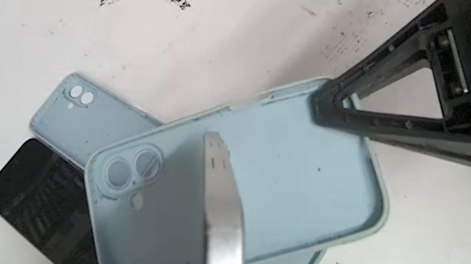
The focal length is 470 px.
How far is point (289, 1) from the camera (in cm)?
51.7
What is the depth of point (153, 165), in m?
0.263
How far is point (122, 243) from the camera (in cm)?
24.9
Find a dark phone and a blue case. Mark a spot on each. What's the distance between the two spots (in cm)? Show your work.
Dark phone: pixel (34, 192), depth ≈ 43.9 cm
Blue case: pixel (306, 169), depth ≈ 22.7 cm
Difference in the image plane ≈ 22.5 cm
Depth difference = 43.9 - 22.7 = 21.2 cm
Total distance = sqrt(difference in the image plane^2 + depth difference^2) = sqrt(22.5^2 + 21.2^2) = 30.9 cm
